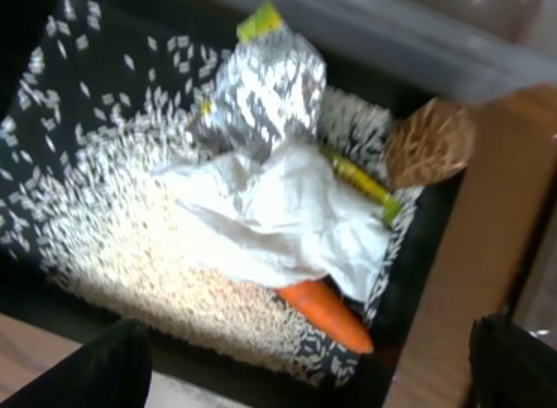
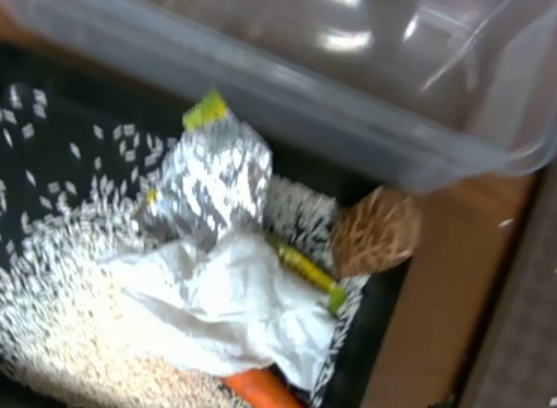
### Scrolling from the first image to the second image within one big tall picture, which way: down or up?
Up

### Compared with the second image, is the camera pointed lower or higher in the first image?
Lower

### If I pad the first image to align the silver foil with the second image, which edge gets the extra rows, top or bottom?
Top

